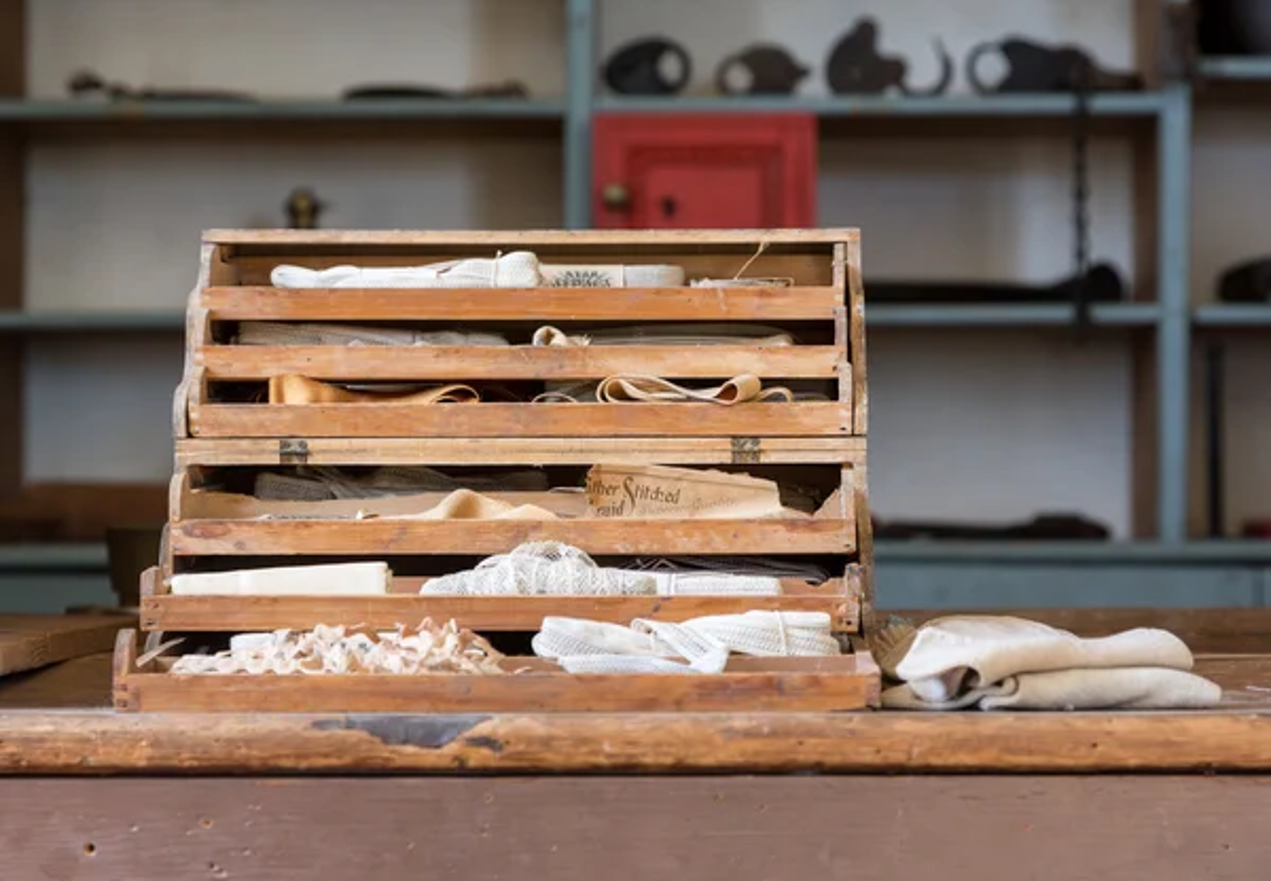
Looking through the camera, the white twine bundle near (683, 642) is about 161.2 cm away.
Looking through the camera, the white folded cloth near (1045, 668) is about 154.9 cm away.
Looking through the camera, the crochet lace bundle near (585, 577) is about 167.4 cm away.
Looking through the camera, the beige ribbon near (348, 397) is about 181.2 cm away.
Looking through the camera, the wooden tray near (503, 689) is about 152.2 cm away.
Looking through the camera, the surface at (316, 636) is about 161.4 cm away.
